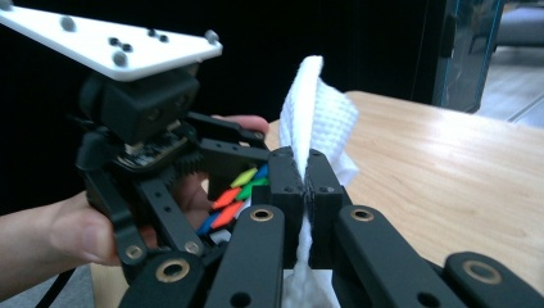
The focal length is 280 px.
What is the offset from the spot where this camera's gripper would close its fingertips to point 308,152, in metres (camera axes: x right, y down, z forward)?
(0.005, -0.007, -0.013)

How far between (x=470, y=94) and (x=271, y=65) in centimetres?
132.9

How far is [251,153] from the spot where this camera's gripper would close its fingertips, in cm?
5.9

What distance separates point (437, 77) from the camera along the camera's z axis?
4.389 ft

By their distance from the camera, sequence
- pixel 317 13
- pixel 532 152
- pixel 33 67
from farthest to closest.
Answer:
pixel 317 13, pixel 33 67, pixel 532 152

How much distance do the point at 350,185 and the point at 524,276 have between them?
177mm

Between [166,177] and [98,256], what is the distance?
0.045m

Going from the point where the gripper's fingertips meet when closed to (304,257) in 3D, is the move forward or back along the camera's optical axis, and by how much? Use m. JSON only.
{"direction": "back", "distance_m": 0.032}

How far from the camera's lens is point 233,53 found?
101.3 centimetres

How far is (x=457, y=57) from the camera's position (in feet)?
4.812

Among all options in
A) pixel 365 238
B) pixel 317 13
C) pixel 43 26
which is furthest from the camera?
pixel 317 13

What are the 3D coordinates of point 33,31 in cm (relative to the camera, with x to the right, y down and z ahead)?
(-9.0, -4.6, 10.5)

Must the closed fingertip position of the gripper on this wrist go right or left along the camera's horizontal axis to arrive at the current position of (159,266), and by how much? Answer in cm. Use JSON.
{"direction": "left", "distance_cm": 3.1}

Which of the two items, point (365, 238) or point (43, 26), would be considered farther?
point (43, 26)

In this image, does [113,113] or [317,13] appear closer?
[113,113]

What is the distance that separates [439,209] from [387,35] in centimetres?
120.3

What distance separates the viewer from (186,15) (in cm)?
87.8

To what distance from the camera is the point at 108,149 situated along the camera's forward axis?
137 millimetres

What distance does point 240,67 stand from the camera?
1.043 m

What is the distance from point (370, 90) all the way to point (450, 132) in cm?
107.4

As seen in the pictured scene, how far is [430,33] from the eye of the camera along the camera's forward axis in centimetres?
121.3

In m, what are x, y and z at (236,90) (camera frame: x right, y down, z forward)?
(-0.129, -0.239, 1.051)

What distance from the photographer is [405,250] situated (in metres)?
0.057

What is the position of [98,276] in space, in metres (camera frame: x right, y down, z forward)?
(-0.178, 0.127, 0.285)

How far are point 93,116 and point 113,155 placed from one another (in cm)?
2.1

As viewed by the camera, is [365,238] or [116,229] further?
[116,229]

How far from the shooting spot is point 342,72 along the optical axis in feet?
4.704
